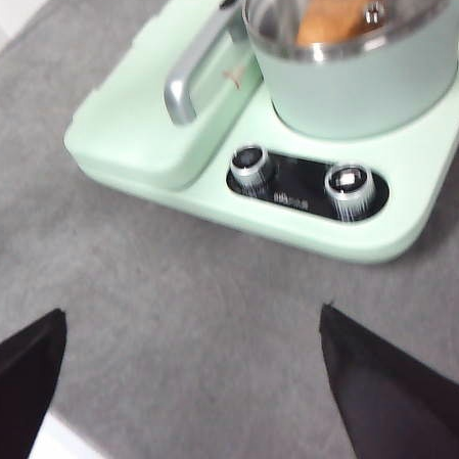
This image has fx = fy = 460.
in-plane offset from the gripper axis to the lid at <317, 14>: Right: 93 millimetres, then up: 85 millimetres
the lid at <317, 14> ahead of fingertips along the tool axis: 272 millimetres
